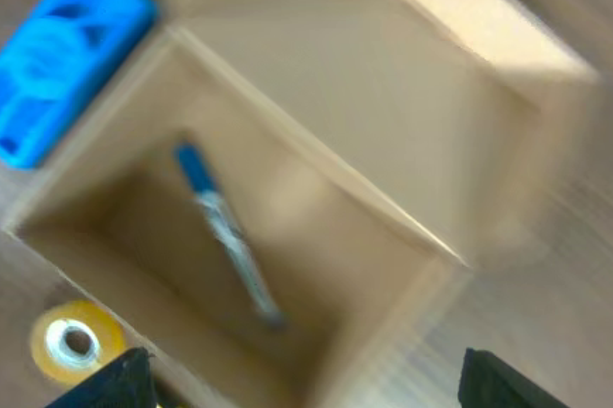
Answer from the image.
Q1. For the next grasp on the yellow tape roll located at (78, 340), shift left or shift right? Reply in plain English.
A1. The lateral correction needed for the yellow tape roll located at (78, 340) is to the left.

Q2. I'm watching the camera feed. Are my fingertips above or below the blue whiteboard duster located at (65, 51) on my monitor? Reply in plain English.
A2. The fingertips appear below the blue whiteboard duster located at (65, 51) in the picture.

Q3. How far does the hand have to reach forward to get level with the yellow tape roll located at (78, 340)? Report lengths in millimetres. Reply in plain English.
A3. Ignoring sideways offset, the yellow tape roll located at (78, 340) is ahead of the fingertips along the gripper's axis by 185 mm.

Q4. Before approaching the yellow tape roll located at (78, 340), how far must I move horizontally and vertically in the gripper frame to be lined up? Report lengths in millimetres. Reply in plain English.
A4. In the gripper's frame, pointing the fingers straight at the yellow tape roll located at (78, 340) calls for a shift of 169 mm left and 156 mm down.

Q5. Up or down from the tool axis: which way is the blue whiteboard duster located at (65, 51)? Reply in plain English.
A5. In the gripper frame, pointing straight at the blue whiteboard duster located at (65, 51) requires the gripper to move up.

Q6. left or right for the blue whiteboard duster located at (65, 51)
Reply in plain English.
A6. Relative to the gripper, the blue whiteboard duster located at (65, 51) is on the left.

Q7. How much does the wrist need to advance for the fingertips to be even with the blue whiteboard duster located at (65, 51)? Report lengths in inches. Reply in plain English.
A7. The forward offset of the blue whiteboard duster located at (65, 51) from the gripper's fingertips along the gripper's axis is 9.7 in.

